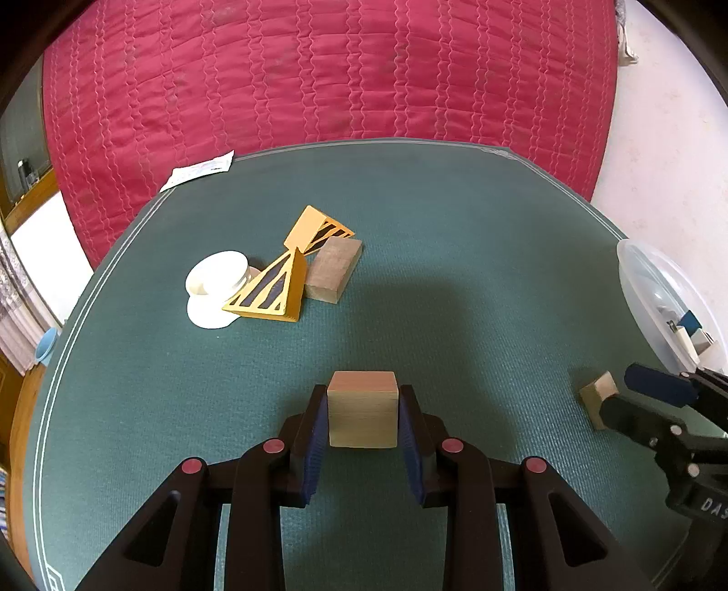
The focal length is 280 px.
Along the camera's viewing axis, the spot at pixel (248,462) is seven centimetres out.
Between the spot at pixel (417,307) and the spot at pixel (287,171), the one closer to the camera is the spot at pixel (417,307).
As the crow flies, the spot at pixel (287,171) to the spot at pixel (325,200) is fourteen centimetres.
